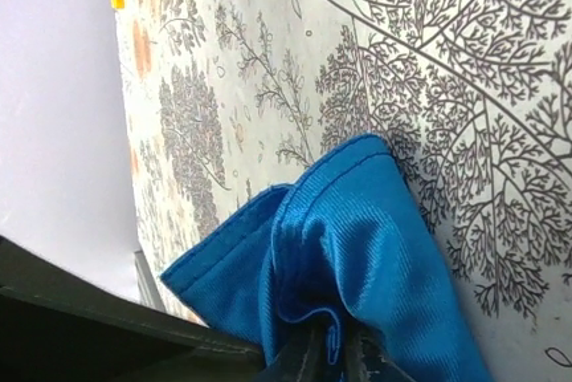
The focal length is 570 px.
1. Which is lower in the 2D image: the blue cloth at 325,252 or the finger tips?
The finger tips.
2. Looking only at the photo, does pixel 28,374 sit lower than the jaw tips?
Yes.
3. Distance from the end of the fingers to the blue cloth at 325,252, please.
0.030 metres.
